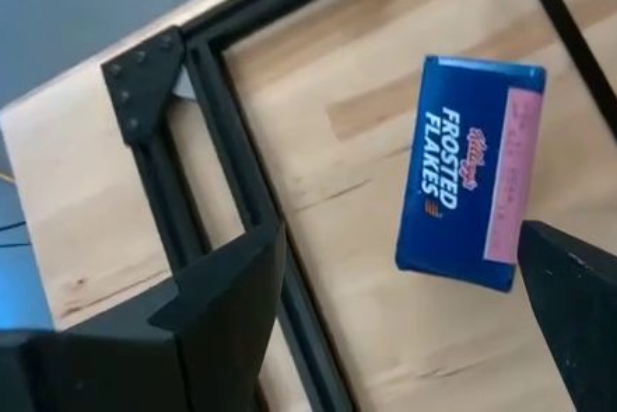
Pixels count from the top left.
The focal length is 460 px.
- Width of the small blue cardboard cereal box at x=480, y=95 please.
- approximately 1.5 inches
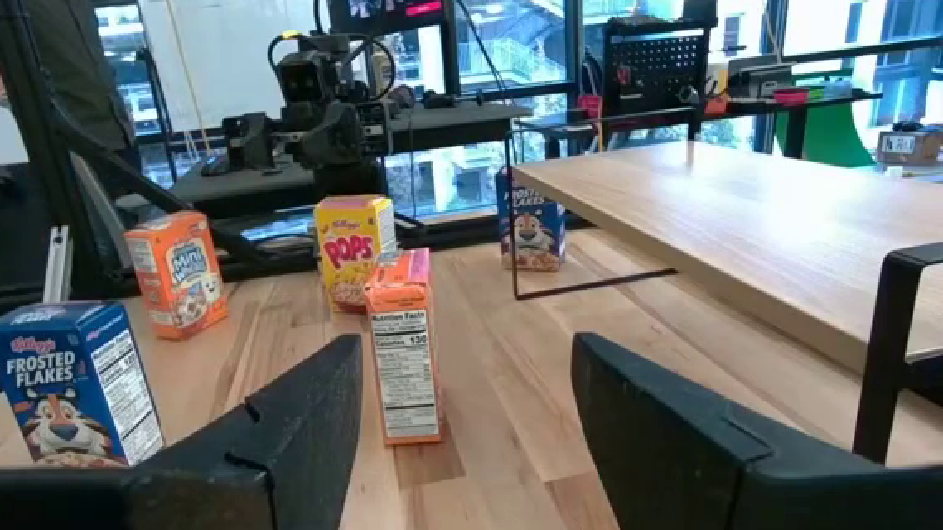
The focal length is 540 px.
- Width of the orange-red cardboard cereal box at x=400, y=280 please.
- approximately 1.5 inches
